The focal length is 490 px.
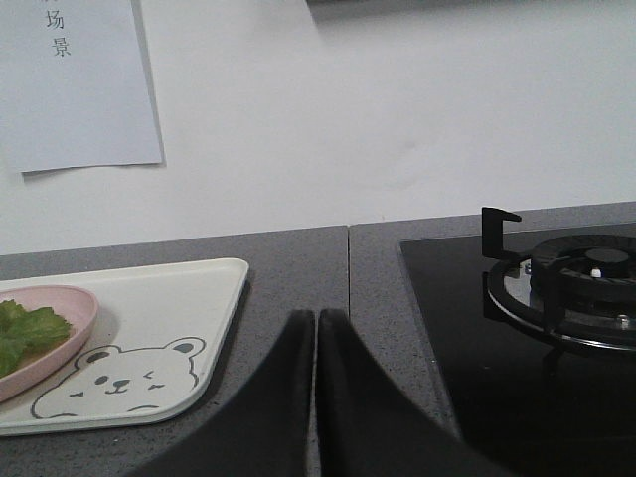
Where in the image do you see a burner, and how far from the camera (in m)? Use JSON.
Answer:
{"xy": [582, 268], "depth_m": 0.400}

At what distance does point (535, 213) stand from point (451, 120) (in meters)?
0.169

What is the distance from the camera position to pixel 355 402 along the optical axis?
0.077 m

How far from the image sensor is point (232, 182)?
69.6cm

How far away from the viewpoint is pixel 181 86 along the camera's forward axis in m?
0.658

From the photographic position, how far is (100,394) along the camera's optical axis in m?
0.360

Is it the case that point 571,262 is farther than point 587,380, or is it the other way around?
point 571,262

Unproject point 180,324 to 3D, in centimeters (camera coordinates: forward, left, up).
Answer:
(45.4, 12.5, -9.6)

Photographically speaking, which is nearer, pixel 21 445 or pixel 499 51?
pixel 21 445

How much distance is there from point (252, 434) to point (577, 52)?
692 mm

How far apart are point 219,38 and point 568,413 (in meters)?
0.562

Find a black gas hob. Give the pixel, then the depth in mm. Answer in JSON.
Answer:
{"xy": [556, 329], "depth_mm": 362}

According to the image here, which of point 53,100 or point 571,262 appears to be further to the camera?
point 53,100

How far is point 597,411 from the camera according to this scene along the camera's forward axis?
0.288 metres

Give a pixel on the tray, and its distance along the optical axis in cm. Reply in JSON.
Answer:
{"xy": [180, 298], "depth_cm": 51.0}

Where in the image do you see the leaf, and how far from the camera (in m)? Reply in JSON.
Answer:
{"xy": [25, 333], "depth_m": 0.431}

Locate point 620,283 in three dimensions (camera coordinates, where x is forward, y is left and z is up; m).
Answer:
(0.365, -0.223, -0.047)

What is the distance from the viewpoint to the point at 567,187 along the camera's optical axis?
0.676 m

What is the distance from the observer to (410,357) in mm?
368

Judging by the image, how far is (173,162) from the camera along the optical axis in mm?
690

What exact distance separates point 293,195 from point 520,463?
19.23 inches
